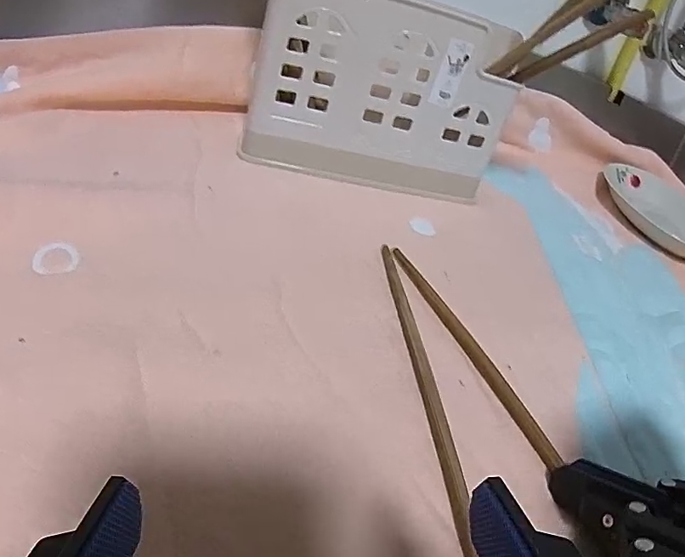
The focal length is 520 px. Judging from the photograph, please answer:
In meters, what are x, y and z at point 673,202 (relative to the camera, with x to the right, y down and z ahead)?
(0.426, -0.110, 0.575)

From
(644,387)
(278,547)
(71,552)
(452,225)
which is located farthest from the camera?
(452,225)

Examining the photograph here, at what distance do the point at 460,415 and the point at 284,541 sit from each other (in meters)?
0.104

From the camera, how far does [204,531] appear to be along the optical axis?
0.505ft

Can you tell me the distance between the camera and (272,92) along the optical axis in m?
0.345

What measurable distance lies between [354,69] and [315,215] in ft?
0.346

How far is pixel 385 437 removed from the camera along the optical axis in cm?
20.7

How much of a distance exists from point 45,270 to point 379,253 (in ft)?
0.623

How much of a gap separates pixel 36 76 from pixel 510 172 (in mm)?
458

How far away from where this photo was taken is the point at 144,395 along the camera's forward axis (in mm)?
190

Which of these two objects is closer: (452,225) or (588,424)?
(588,424)

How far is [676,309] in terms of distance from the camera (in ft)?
1.282

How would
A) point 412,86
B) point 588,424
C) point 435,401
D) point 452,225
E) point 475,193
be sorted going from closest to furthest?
point 435,401 < point 588,424 < point 412,86 < point 452,225 < point 475,193

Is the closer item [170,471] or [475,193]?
[170,471]

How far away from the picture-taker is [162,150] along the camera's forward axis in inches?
13.83

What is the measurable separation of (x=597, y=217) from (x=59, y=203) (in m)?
0.483

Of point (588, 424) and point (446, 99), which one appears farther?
point (446, 99)

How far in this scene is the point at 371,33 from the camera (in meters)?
0.321

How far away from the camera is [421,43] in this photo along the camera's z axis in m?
0.326

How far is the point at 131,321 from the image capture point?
21.9 cm

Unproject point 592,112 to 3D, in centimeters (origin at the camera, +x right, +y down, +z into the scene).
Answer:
(31.2, -21.4, 58.1)

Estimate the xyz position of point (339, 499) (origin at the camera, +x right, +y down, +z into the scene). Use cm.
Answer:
(0.0, 8.0, 17.8)
